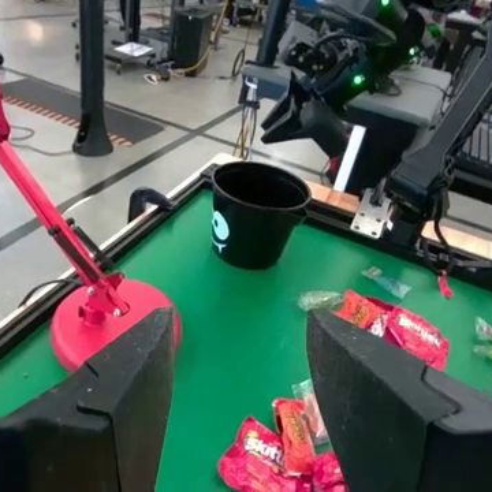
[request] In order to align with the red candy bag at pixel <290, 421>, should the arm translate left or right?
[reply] Right.
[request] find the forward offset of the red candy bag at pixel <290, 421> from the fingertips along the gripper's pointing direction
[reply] 254 mm.
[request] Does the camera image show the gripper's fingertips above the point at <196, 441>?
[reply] Yes.
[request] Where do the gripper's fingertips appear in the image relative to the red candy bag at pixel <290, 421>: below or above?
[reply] Above.
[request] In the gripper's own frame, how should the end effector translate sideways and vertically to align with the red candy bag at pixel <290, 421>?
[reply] Right by 76 mm and down by 251 mm.
